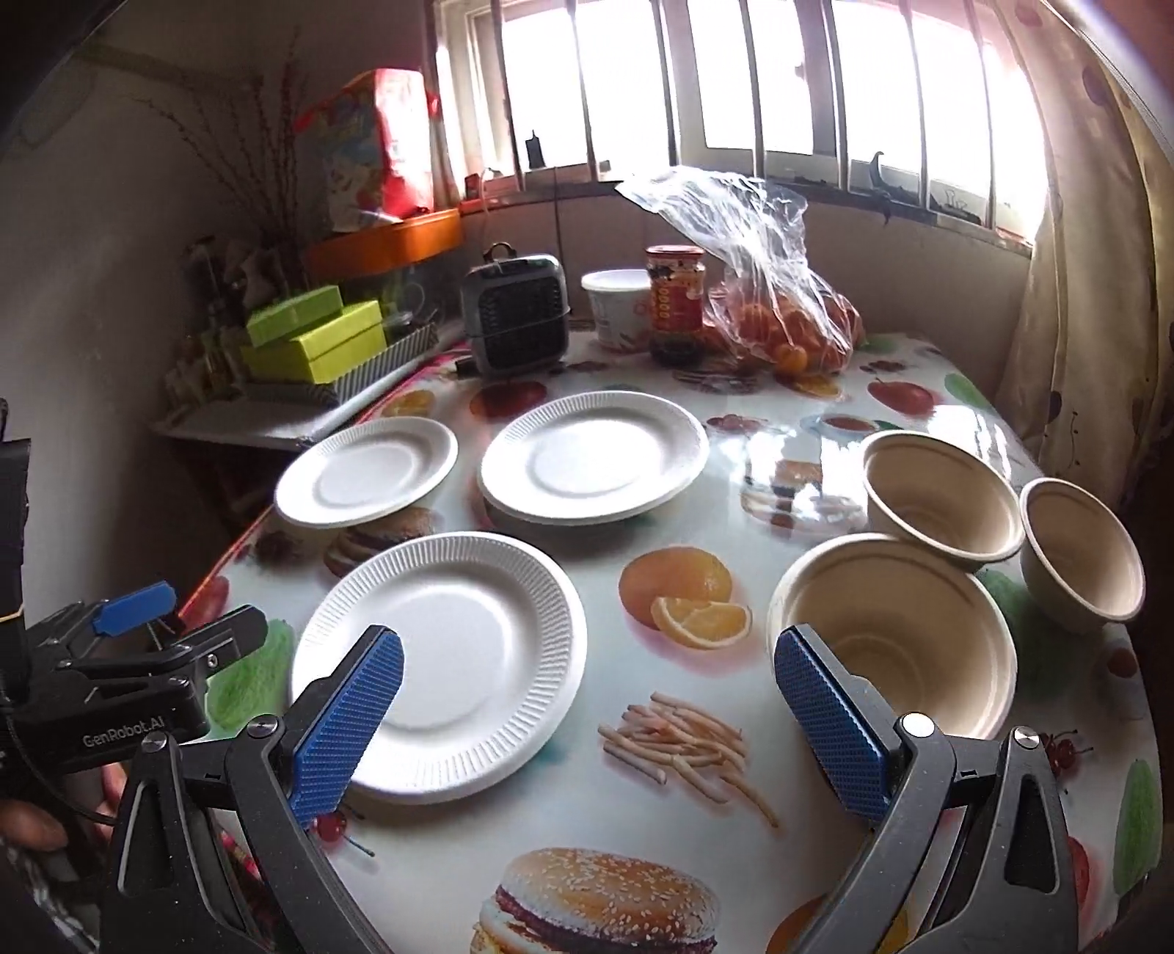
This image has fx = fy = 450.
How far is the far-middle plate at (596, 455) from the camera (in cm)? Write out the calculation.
Real span ≈ 17.4 cm
Edges: (479, 480), (706, 435)
Apparent span = √((706 − 479)² + (480 − 435)²) = 231 px
Depth = focal length × real span ÷ apparent span = 450 × 17.4 ÷ 231 = 33.9 cm
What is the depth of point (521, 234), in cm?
71.8
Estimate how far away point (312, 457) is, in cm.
38.8
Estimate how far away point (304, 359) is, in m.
0.514
